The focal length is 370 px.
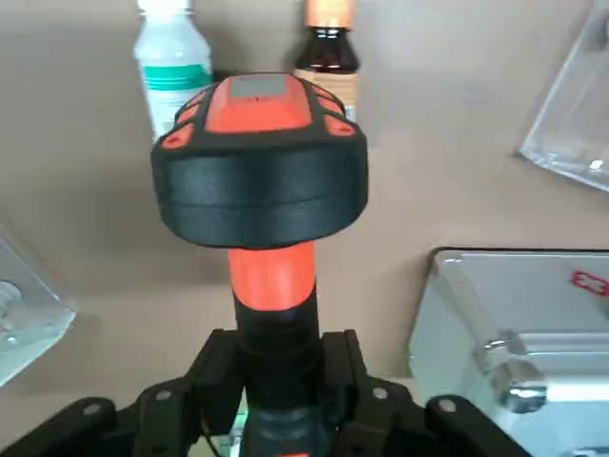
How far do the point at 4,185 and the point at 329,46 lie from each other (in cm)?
28.5

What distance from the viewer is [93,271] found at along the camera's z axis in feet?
1.16

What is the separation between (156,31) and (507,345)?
0.31 meters

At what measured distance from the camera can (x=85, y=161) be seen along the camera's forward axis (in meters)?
0.29

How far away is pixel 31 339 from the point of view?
1.207 ft

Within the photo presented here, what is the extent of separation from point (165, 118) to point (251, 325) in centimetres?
17.9

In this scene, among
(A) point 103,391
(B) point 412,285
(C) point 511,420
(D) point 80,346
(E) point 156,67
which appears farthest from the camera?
(A) point 103,391

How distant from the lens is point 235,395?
0.12 m

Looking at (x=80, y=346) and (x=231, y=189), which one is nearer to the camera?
(x=231, y=189)

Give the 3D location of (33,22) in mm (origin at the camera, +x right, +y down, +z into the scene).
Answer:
(-180, -138, 241)

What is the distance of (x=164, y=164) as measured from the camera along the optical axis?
0.274ft

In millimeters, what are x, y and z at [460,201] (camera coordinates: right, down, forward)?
(138, -28, 331)

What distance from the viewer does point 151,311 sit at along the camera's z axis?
15.22 inches

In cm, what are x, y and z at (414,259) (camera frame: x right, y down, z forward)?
(10.6, 2.7, 36.5)

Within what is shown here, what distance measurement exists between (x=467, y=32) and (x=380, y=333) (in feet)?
1.01

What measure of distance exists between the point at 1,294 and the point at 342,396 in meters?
0.38

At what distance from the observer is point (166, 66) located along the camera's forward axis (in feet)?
0.72

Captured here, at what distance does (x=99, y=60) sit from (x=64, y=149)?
7.9cm

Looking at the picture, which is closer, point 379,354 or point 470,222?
point 470,222

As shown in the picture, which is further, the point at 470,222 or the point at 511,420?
the point at 470,222

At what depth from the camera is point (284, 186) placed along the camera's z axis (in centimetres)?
8.1

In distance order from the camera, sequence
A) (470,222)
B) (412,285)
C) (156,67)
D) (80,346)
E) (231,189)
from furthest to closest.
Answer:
(80,346) > (412,285) > (470,222) > (156,67) > (231,189)

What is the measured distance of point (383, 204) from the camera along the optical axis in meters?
0.33
